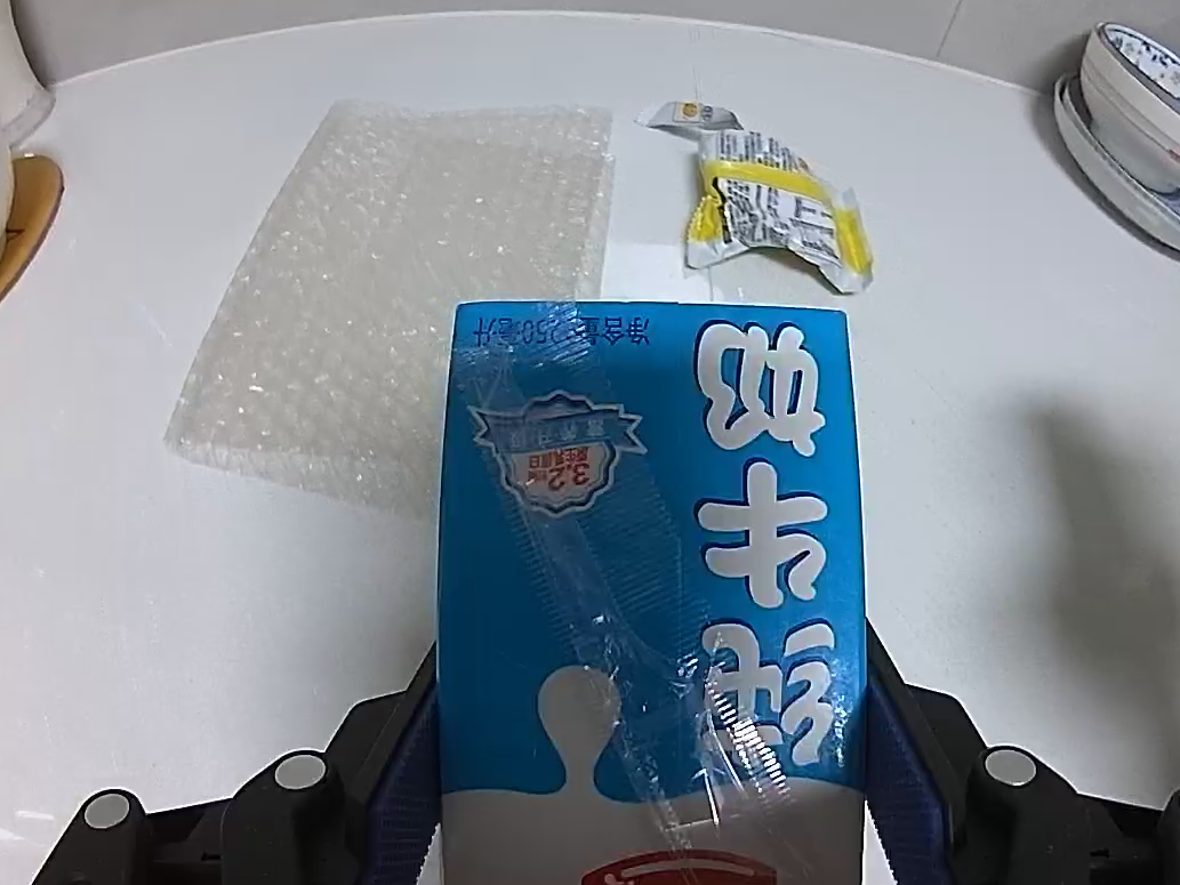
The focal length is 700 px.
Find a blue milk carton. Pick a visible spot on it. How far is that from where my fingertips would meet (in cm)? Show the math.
Where the fingertips would meet: pixel (649, 651), depth ≈ 13.1 cm
Blue milk carton: pixel (645, 618), depth ≈ 9.5 cm
Forward = object depth - fingertip depth = 9.5 - 13.1 = -3.6 cm
Right of the fingertips ≈ 0.0 cm
Down from the fingertips ≈ -1.4 cm
Distance = √(forward² + right² + down²) = √((-3.6)² + 0.0² + (-1.4)²) = 3.9 cm
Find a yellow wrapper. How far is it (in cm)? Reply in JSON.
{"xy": [778, 212], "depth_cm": 31.1}
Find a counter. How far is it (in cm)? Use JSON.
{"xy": [86, 584], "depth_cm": 22.4}
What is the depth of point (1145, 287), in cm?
36.8
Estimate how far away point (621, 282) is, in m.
0.31
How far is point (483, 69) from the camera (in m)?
0.38
